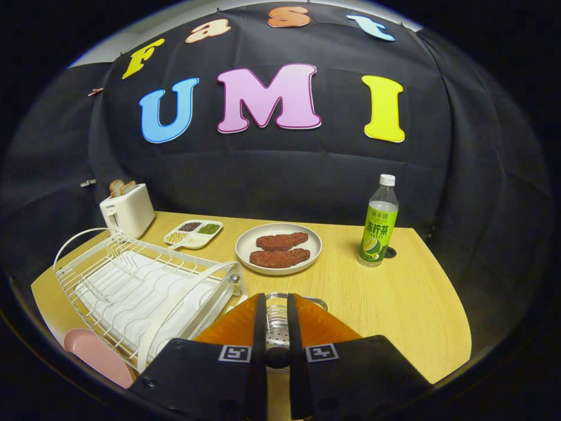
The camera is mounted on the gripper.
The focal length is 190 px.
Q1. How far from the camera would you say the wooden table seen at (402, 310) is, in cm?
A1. I'd say 23.3 centimetres.

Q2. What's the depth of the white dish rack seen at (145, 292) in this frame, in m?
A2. The depth is 0.271 metres.

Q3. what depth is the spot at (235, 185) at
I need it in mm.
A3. That's 652 millimetres.

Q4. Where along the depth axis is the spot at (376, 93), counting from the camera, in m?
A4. 0.469 metres.

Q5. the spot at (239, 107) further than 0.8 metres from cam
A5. no

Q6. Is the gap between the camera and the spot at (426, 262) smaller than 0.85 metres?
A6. yes

